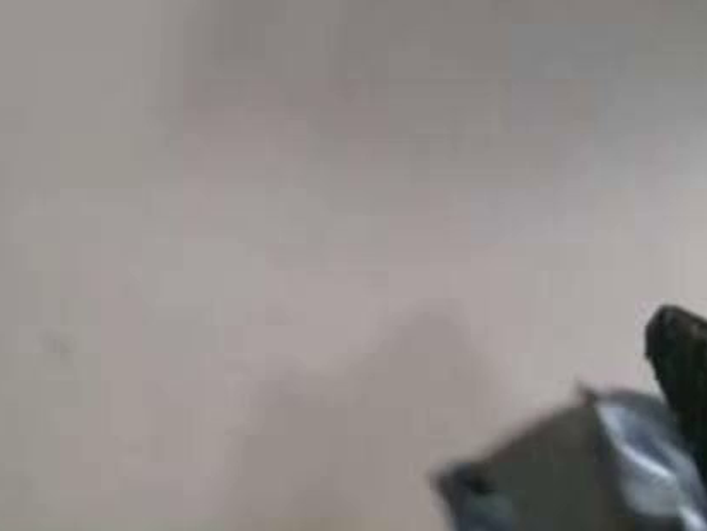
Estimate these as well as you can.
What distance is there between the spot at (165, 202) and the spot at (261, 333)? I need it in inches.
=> 2.8
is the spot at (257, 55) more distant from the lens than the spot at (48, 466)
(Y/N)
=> N
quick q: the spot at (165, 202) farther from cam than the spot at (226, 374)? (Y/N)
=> N
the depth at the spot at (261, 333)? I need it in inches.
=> 14.0
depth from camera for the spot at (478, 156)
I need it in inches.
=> 13.4
